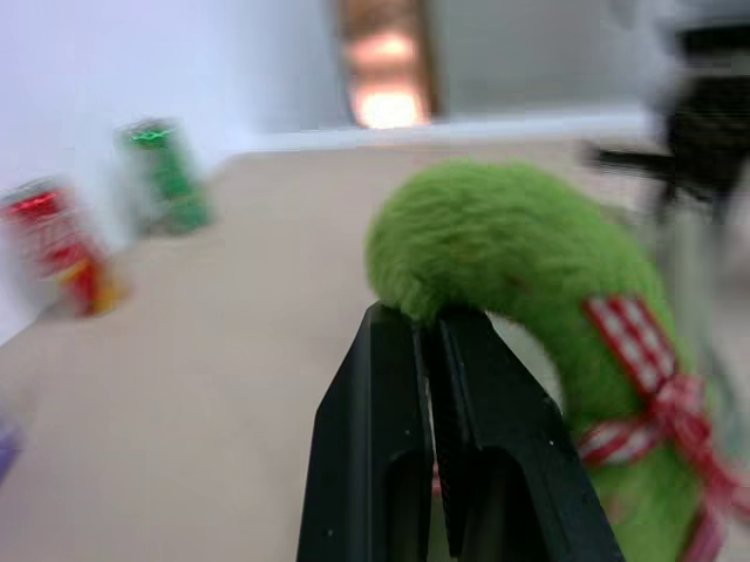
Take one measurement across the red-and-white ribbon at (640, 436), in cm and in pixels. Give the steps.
True span ~ 2.0 cm
Edges: (602, 464), (702, 391)
Span in the image = sqrt((702 - 602)**2 + (464 - 391)**2) = 124 px
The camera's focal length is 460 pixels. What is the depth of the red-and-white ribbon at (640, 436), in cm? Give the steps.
Distance from the camera = focal length * true span / span in the image = 460 * 2.0 / 124 = 7.4 cm
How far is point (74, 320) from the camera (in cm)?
49.4
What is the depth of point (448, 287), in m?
0.078
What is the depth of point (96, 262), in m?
0.475
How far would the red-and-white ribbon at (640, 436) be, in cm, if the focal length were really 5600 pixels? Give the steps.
Distance from the camera = focal length * true span / span in the image = 5600 * 2.0 / 124 = 90.3 cm
